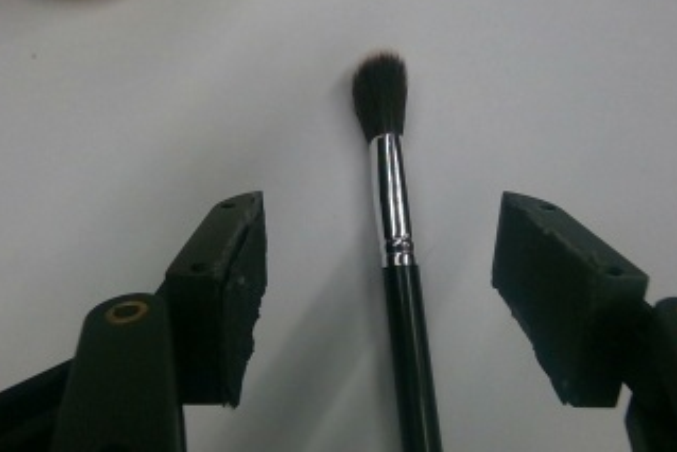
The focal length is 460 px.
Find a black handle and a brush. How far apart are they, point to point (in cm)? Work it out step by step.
Black handle: at (419, 414), depth ≈ 13.6 cm
Brush: at (380, 77), depth ≈ 16.6 cm
Offset across the image ≈ 10.8 cm
Depth offset = 16.6 - 13.6 = 3.0 cm
Straight-line distance = √(offset across the image² + depth offset²) = √(10.8² + 3.0²) = 11.2 cm
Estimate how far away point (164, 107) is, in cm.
17.7
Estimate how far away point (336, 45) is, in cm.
18.7
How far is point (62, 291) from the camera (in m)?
0.15
